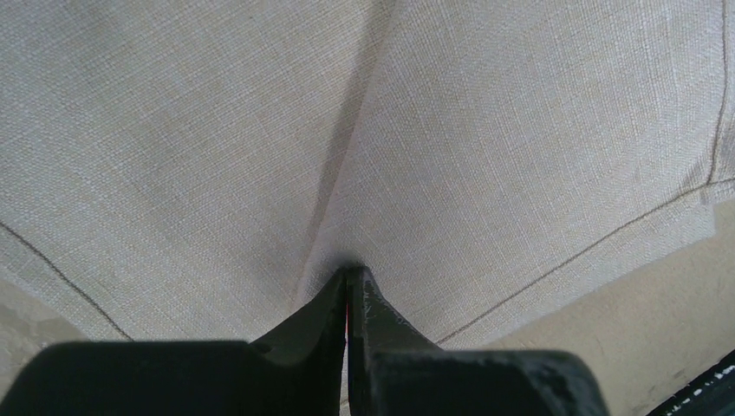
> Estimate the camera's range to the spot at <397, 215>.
around 14.3 centimeters
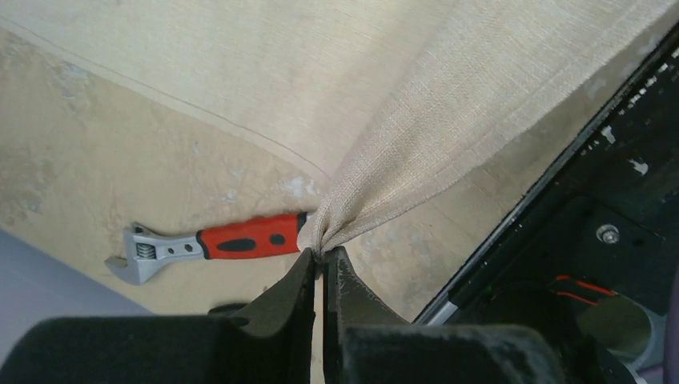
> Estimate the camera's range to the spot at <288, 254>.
around 30.8 centimeters
